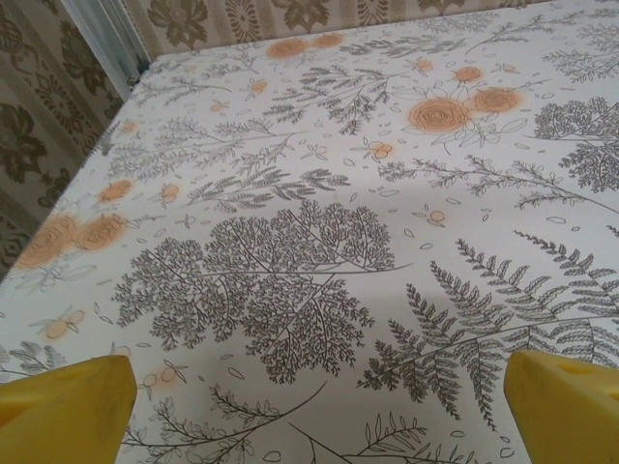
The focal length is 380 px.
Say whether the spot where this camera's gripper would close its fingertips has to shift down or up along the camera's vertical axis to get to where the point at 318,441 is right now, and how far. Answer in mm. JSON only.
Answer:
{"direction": "down", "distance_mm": 49}

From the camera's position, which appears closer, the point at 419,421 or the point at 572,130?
the point at 419,421

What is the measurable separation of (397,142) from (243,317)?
0.151 meters

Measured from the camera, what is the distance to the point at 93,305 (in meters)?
0.210

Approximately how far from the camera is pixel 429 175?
0.746 feet

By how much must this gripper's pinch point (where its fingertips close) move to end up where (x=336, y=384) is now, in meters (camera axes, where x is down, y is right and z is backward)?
(0.031, 0.008, -0.068)

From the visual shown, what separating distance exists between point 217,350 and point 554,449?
0.474 feet

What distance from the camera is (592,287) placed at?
6.60 inches

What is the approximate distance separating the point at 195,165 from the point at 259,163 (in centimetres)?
5.0

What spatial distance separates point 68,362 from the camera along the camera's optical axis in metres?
0.190

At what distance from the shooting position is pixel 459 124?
0.252 metres

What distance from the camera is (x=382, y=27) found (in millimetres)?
359

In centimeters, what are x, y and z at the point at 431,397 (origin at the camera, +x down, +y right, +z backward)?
(6.7, 4.8, -15.1)

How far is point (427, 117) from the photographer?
10.32 inches

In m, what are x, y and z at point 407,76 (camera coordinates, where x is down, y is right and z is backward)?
(-0.124, 0.075, -0.298)

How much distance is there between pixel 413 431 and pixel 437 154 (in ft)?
0.531

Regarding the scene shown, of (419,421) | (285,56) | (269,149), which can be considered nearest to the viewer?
(419,421)

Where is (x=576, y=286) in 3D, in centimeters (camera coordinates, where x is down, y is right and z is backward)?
(2.5, 12.0, -16.9)

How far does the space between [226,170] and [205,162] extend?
0.022 metres

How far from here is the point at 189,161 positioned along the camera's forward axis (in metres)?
0.278

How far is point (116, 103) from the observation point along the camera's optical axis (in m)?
0.444

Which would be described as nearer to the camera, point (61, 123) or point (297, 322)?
point (297, 322)

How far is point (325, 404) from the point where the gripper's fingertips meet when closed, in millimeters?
73

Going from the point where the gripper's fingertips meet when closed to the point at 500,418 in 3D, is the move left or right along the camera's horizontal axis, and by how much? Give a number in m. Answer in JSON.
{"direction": "right", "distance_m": 0.042}

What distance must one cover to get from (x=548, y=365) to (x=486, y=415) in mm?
75

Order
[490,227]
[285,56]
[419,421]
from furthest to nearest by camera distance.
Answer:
[285,56]
[490,227]
[419,421]

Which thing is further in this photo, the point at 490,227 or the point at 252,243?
the point at 252,243
